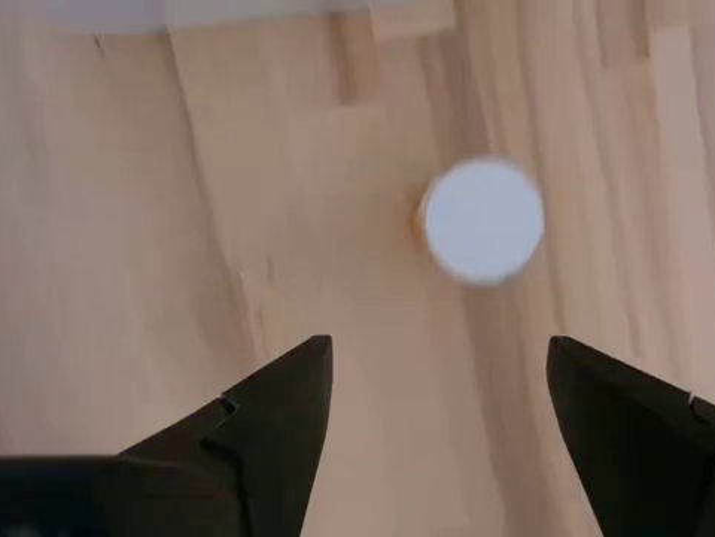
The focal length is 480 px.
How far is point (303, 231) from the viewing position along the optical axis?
242mm

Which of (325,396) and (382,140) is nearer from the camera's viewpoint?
(325,396)

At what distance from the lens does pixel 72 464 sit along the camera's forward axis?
36 mm

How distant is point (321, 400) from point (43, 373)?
21.4cm

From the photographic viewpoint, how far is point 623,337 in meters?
0.250

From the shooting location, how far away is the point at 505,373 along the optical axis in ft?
0.824

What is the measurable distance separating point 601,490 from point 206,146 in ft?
0.710

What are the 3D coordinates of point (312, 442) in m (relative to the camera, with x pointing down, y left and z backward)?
(0.032, 0.008, -0.090)

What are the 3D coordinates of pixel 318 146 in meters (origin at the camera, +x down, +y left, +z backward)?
(-0.059, 0.019, -0.237)

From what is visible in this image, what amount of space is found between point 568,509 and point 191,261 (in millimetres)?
244

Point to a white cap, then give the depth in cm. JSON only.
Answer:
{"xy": [481, 221], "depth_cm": 17.9}

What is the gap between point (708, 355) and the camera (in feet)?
0.827

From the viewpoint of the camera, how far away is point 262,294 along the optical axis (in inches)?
9.65

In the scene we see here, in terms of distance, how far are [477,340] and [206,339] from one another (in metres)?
0.138

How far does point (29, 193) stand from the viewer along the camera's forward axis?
0.239m

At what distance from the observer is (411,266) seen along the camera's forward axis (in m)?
0.244

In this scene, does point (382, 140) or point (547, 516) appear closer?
point (382, 140)

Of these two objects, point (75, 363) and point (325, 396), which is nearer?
point (325, 396)
